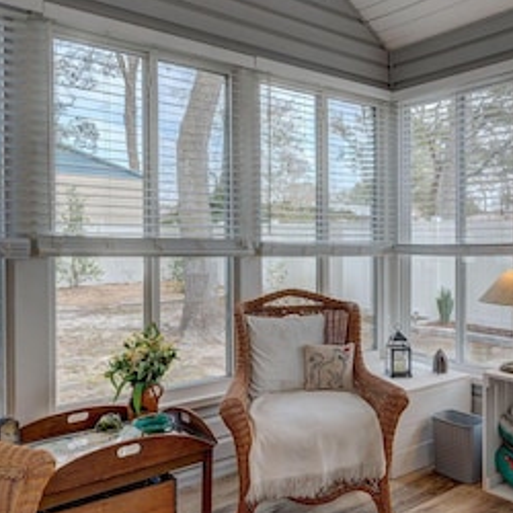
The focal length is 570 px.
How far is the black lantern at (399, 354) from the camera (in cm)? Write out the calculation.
Endpoints: (398, 330), (400, 378)
Real size ≈ 31.6 cm
Size in the image = √((400 - 398)² + (378 - 330)²) = 48 px
Depth = focal length × real size / size in the image = 570 × 31.6 / 48 = 375.2 cm
